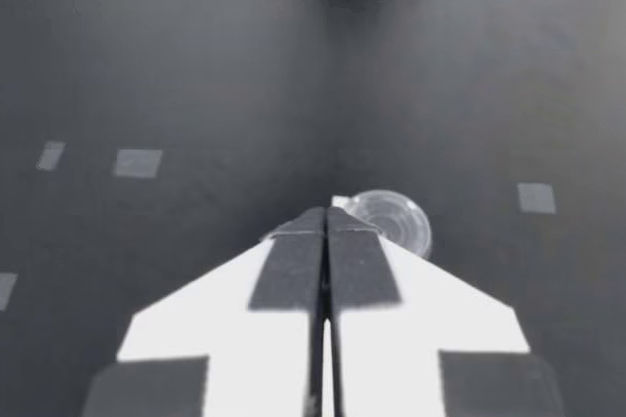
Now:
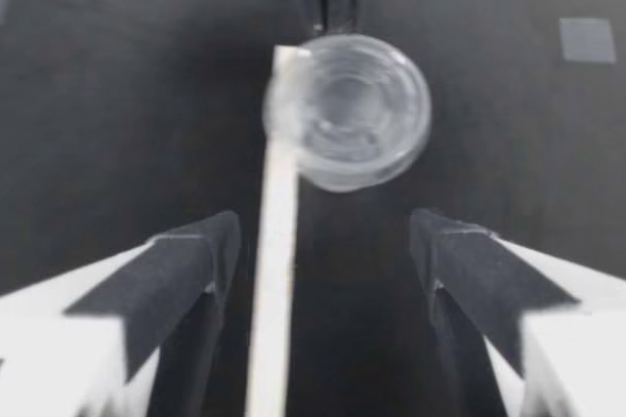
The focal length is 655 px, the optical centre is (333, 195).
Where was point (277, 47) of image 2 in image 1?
[334, 196]
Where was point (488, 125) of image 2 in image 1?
[470, 251]
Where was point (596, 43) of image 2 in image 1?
[542, 200]
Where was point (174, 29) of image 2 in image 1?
[266, 183]
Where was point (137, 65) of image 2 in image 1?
[243, 205]
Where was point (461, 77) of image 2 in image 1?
[452, 219]
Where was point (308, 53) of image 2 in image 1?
[358, 200]
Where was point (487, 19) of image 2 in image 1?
[469, 183]
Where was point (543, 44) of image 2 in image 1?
[507, 200]
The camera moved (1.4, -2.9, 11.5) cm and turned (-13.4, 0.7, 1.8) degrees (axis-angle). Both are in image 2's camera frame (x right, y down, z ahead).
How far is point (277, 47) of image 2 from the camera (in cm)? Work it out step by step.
Same point in image 1: (334, 196)
Lens distortion: small
With the camera's turn undone = (334, 196) rotated by (13.4, -0.7, -1.8) degrees = (323, 40)
Parallax in x = 323 - 277 = 46 px
Pixels from centre = 323 - 333 = -10 px
Depth = (focal length * move right - pixels from centre * move ahead) / parallax = (655 * 1.4 - (-10) * 11.5) / 46 = (917 - (-115)) / 46 = 1032 / 46 = 22.4 cm
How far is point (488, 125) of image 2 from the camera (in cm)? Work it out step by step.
Same point in image 1: (470, 251)
Lens distortion: small
With the camera's turn undone = (470, 251) rotated by (13.4, -0.7, -1.8) degrees = (462, 93)
Parallax in y = 93 - 125 = -32 px
Pixels from centre = 93 - 195 = -102 px
Depth = (focal length * move down - pixels from centre * move ahead) / parallax = (655 * (-2.9) - (-102) * 11.5) / (-32) = (-1899.5 - (-1173)) / (-32) = -726.5 / (-32) = 22.7 cm
